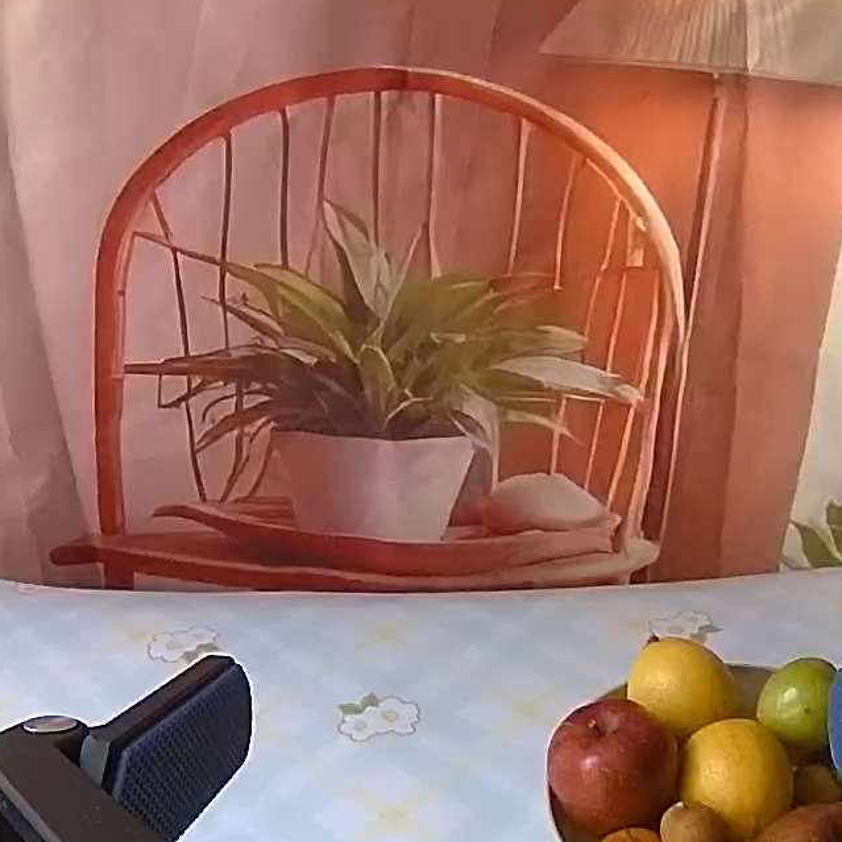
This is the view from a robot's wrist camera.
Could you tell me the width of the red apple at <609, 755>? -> about 58 millimeters
